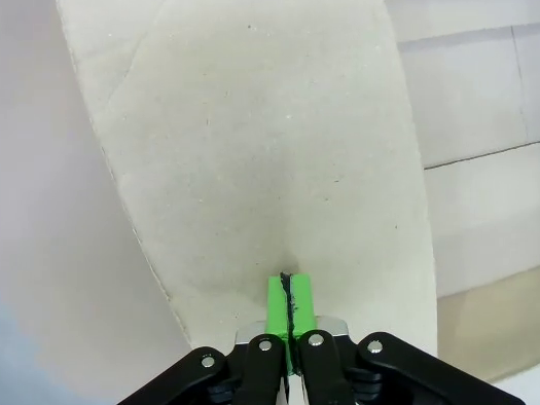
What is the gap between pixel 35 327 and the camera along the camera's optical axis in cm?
37.9

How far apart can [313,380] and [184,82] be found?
0.415ft

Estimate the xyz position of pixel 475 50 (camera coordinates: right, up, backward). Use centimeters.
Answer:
(15.1, 11.0, -22.8)

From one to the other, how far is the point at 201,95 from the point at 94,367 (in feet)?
1.280

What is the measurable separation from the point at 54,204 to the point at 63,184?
2.5cm

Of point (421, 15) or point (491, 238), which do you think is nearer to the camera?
point (421, 15)

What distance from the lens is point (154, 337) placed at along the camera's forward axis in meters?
0.355

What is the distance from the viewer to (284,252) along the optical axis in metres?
0.178

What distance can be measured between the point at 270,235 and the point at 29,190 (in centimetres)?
26.6

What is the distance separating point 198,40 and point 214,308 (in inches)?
5.17

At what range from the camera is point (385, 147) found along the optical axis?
0.162m

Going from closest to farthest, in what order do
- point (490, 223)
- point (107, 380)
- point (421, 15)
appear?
1. point (421, 15)
2. point (490, 223)
3. point (107, 380)

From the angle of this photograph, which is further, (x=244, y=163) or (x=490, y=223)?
(x=490, y=223)

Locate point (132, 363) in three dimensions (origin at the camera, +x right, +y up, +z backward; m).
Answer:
(-0.156, -0.184, -0.377)

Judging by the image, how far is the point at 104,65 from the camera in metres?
0.148

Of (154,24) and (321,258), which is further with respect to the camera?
(321,258)

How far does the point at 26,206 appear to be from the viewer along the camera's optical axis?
0.312 metres

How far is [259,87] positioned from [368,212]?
76 millimetres

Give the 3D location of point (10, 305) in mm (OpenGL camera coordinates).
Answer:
(-321, -131, -372)

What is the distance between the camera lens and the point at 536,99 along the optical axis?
235 mm

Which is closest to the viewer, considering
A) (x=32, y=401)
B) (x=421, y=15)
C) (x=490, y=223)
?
(x=421, y=15)

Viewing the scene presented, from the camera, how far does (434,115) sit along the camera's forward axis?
0.249 metres

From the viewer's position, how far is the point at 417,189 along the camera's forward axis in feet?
0.553
